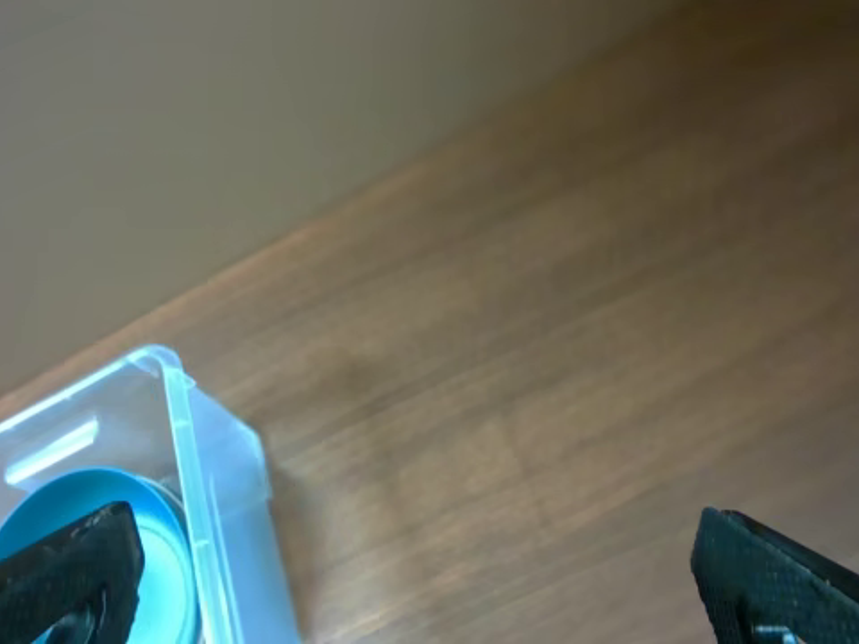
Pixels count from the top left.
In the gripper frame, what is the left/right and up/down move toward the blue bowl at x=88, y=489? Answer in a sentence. To center the blue bowl at x=88, y=489 on the tool axis, the gripper moves 26.1 cm to the left and 22.6 cm down.
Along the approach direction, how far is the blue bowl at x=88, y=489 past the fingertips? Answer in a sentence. Projected onto the approach axis, the distance from the fingertips to the blue bowl comes to 26.9 cm.
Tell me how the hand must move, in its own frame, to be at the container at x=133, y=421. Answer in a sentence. In the end effector's own frame, reaching the container at x=133, y=421 takes a move of 23.6 cm to the left, 18.9 cm down and 30.6 cm forward.
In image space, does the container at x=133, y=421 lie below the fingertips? No.
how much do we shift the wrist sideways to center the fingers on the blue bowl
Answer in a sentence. I need to move sideways to line up with the blue bowl, and the move is 26.1 cm to the left.
